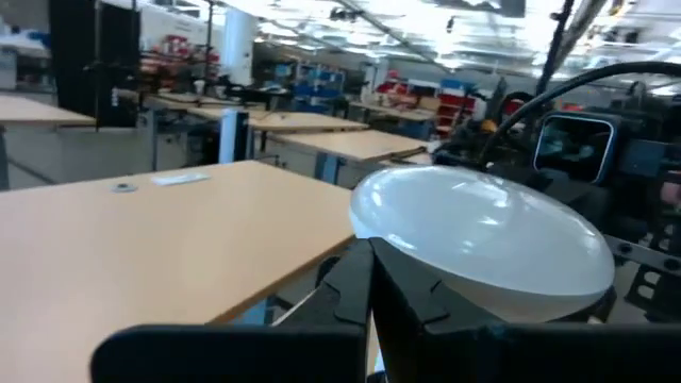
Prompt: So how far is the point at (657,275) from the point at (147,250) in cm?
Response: Estimated: 75.7 cm.

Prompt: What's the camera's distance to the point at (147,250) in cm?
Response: I'd say 68.7 cm.

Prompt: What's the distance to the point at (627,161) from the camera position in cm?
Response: Looks like 21.1 cm.

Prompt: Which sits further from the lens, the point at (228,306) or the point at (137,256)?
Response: I think the point at (137,256).

